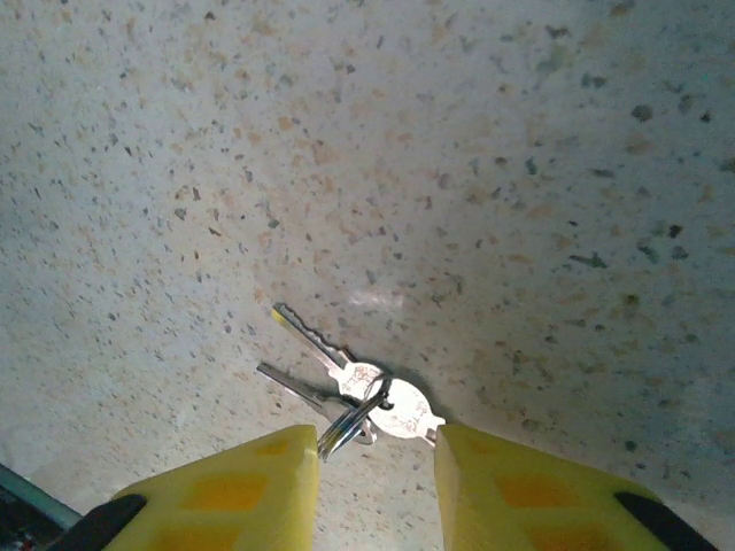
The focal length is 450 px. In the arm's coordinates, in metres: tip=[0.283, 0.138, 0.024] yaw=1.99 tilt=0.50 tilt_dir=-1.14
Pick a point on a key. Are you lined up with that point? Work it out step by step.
Key: pixel (330, 406)
Spot straight below the gripper: (407, 401)
Offset right in the image ≈ -0.022 m
Offset up in the image ≈ -0.011 m
Image right, in the arm's axes = (cos(yaw), sin(yaw)) = (cos(1.99), sin(1.99)) = (-0.407, 0.913)
Image up, in the arm's axes = (-sin(yaw), cos(yaw)) = (-0.913, -0.407)
Move = offset right * image right + offset up * image up = -0.022 * (-0.407, 0.913) + (-0.011) * (-0.913, -0.407) = (0.019, -0.016) m
Target = tip + move = (0.283, 0.138) + (0.019, -0.016) = (0.302, 0.122) m
Length of the move = sqrt(0.019^2 + (-0.016)^2) = 0.025 m
Lined up (within 0.02 m)? 0.025 >= 0.02, so no
